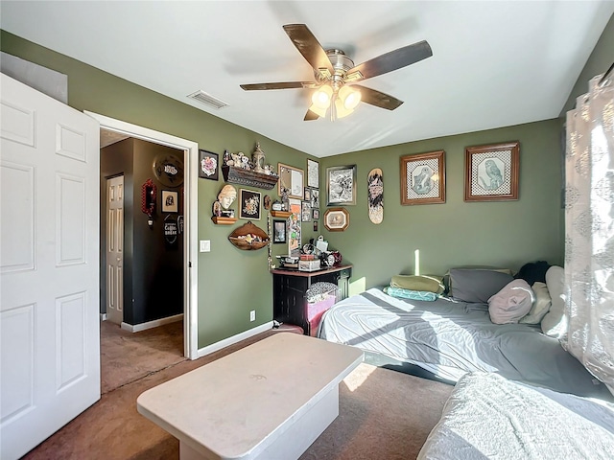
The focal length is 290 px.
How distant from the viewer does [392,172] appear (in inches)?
159

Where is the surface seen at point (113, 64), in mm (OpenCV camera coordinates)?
(-1409, -1206, 2123)

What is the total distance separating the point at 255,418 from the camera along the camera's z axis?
126 cm

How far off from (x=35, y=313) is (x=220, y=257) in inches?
61.8

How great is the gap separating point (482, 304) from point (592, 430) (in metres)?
2.06

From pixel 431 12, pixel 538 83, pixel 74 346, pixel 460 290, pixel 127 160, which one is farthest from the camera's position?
pixel 127 160

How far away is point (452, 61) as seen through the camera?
2031 millimetres

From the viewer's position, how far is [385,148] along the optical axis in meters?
4.08

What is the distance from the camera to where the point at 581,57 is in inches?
78.1

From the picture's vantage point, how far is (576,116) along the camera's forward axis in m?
1.76

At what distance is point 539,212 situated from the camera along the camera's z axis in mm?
3170

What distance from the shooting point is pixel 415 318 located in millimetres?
2658

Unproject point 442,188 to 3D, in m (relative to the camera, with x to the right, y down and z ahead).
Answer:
(1.71, -0.52, 3.66)

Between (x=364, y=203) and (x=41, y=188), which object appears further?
(x=364, y=203)

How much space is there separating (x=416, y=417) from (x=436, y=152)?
296 cm

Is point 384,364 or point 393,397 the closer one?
point 393,397

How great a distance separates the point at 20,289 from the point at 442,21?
2832 millimetres

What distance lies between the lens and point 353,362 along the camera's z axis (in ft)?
5.91

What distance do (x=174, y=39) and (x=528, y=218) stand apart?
3.72 m

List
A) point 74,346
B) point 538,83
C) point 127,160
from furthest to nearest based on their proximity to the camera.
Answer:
point 127,160, point 538,83, point 74,346

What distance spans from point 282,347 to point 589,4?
2650mm

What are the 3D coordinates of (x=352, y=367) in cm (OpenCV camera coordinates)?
(28, 84, 177)

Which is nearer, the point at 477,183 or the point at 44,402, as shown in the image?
the point at 44,402
